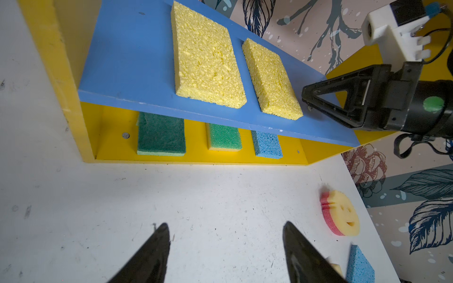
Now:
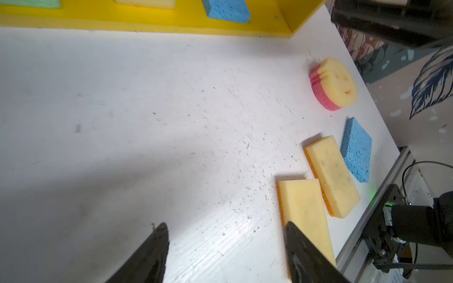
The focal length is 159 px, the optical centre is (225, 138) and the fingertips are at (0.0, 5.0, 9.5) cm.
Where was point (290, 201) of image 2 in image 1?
out of view
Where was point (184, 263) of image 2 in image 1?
out of view
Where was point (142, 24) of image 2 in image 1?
[218, 162]
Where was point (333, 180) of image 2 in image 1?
out of view
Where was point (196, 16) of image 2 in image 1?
[249, 155]
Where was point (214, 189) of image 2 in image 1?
out of view
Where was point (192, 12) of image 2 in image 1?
[247, 152]
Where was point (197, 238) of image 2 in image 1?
out of view
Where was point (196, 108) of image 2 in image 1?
[240, 226]
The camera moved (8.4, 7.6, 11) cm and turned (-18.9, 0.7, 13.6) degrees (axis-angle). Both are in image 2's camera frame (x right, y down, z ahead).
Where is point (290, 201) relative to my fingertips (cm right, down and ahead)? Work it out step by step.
Match in image 1: out of view, so can't triangulate
Estimated depth ≈ 21.3 cm
Right of the camera ≈ 8.7 cm
Down from the camera ≈ 7.9 cm
From the fingertips = (right, down, depth) − fingertips = (8.7, 7.9, 21.3) − (0.0, 5.0, 9.5) = (8.7, 2.9, 11.8) cm
Between the fingers? no
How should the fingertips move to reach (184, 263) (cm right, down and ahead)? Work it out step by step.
Match in image 1: out of view, so can't triangulate
Estimated depth ≈ 15.8 cm
Right of the camera ≈ -4.0 cm
Down from the camera ≈ 11.7 cm
From the fingertips = (right, down, depth) − fingertips = (-4.0, 11.7, 15.8) − (0.0, 5.0, 9.5) = (-4.0, 6.7, 6.3) cm
Between the fingers? no
